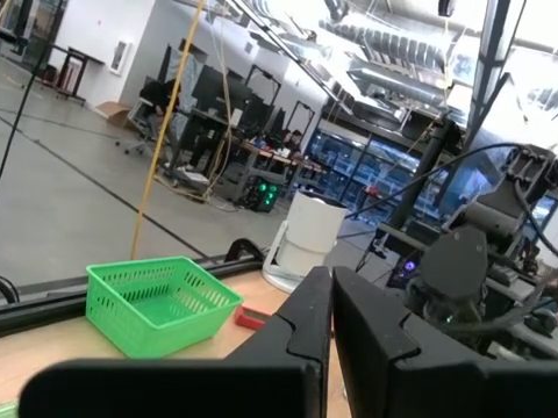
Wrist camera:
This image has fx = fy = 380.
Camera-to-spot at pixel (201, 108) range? Close to 14 feet.
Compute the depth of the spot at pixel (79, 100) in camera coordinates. 18 feet, roughly.
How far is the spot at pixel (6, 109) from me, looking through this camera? The camera is 13 feet from the spot at pixel (6, 109).
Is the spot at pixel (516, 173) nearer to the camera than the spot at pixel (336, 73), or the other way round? The spot at pixel (516, 173) is nearer the lens.
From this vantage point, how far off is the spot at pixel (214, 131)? It's about 14 feet away.
